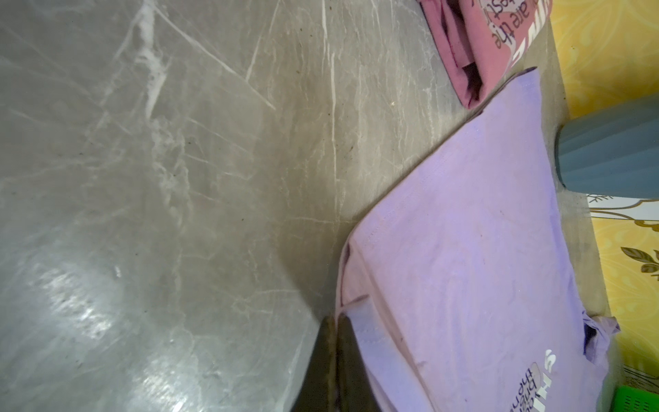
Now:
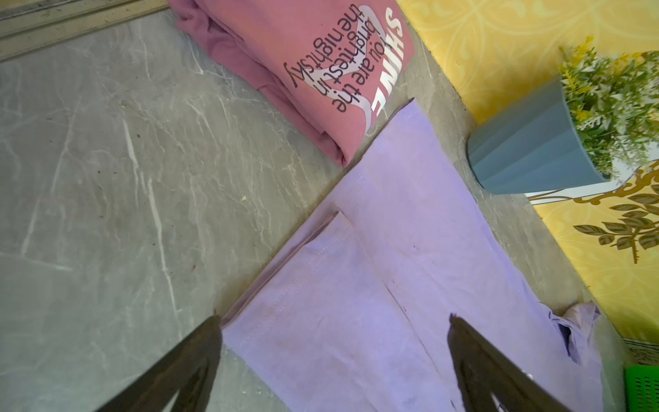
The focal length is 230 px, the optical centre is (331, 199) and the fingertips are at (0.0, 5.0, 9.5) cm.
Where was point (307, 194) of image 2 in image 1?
[435, 122]
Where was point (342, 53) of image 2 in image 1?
out of view
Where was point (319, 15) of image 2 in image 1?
out of view
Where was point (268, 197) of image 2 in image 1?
[409, 111]
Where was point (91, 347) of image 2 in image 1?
[281, 181]
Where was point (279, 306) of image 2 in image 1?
[406, 203]
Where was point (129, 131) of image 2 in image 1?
[325, 0]
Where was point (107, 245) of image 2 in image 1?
[299, 100]
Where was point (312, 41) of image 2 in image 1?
out of view
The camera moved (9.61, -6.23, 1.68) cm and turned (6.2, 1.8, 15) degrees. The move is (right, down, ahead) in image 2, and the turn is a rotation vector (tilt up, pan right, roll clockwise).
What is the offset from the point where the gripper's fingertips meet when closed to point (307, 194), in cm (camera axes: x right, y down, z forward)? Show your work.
Match in image 1: (435, 122)
Lens distortion: small
Without the rotation = (435, 122) rotated by (-6.2, -1.8, -15) degrees = (404, 127)
Parallax in x = 404 - 307 = 97 px
Pixels from centre = 404 - 331 = 73 px
Depth = (focal length × move right - pixels from centre × move ahead) / parallax = (230 × 9.61 - 73 × 1.68) / 97 = (2210.3 - 122.64) / 97 = 2087.66 / 97 = 21.5 cm
Right of the camera = (x - centre x) × depth / focal length = (307 - 331) × 21.5 / 230 = -2.2 cm
Down from the camera = (y - centre y) × depth / focal length = (194 - 199) × 21.5 / 230 = -0.5 cm
From the fingertips = (right, down, depth) - fingertips = (-2.2, -0.5, 21.5) - (0.0, 5.0, 9.5) = (-2.2, -5.5, 12.0) cm
Would the fingertips close on that exact spot? no
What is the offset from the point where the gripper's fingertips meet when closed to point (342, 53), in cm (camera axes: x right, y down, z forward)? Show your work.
Match in image 1: out of view, so can't triangulate
Depth ≈ 22.7 cm
Right of the camera ≈ 1.0 cm
Down from the camera ≈ -13.5 cm
From the fingertips = (right, down, depth) - fingertips = (1.0, -13.5, 22.7) - (0.0, 5.0, 9.5) = (1.0, -18.5, 13.2) cm
Would the fingertips close on that exact spot? no
